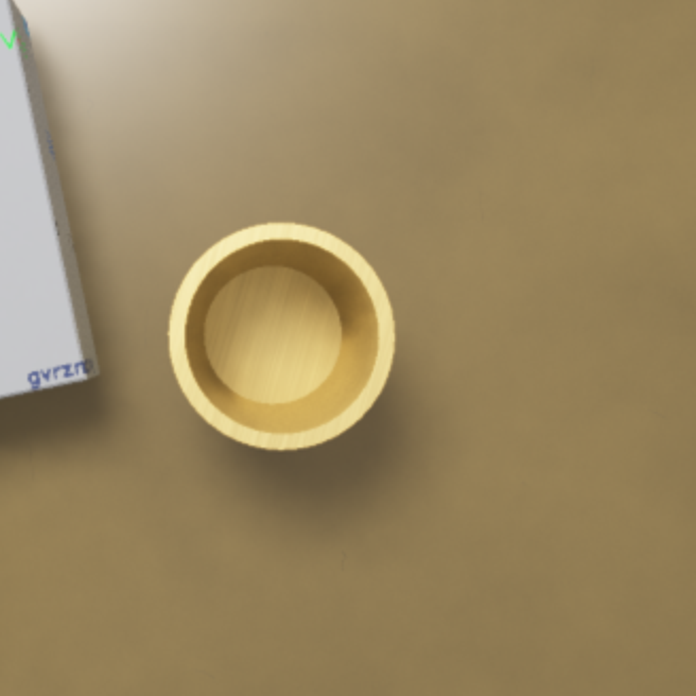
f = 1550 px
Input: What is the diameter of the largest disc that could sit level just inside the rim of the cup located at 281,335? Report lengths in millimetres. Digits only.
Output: 54
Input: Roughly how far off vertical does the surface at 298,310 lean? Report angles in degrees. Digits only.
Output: 90
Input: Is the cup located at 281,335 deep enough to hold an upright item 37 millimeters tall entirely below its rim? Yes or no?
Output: yes
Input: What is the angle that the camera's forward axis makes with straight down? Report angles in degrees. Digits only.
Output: 5
